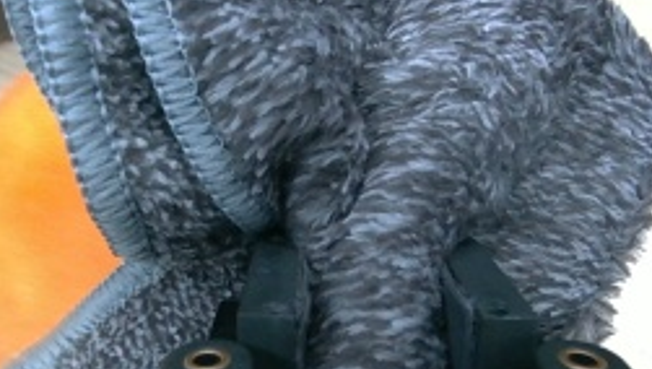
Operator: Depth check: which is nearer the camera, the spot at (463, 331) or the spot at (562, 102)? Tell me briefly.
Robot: Should be the spot at (463, 331).
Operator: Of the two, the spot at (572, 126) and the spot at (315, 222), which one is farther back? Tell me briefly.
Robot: The spot at (572, 126) is further away.
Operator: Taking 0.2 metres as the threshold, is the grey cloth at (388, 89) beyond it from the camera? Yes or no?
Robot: no
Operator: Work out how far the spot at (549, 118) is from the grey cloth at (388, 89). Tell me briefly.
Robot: Looks like 0.032 metres.
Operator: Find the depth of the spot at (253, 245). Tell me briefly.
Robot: That's 0.090 metres.
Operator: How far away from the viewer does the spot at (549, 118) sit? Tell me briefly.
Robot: It's about 0.104 metres away.
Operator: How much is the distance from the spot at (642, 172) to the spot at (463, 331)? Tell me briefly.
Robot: 0.056 metres
